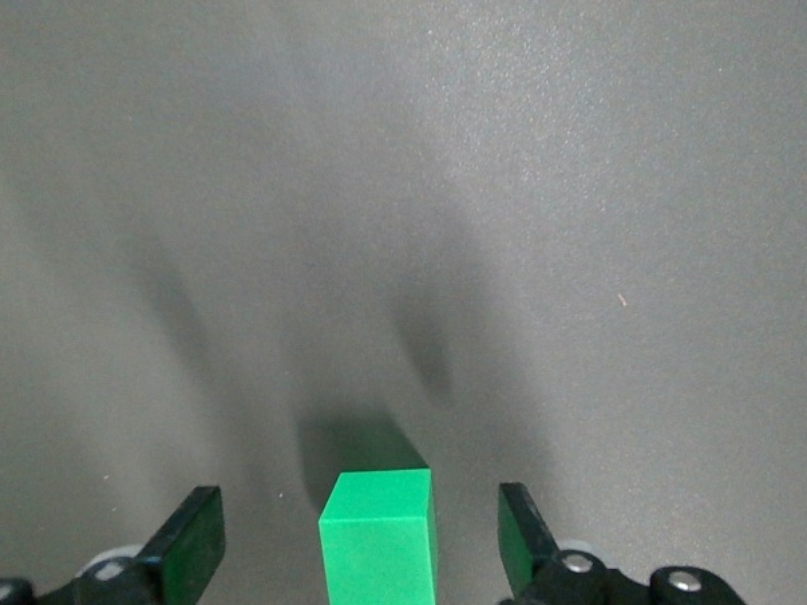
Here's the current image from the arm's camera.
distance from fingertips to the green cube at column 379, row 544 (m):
0.008
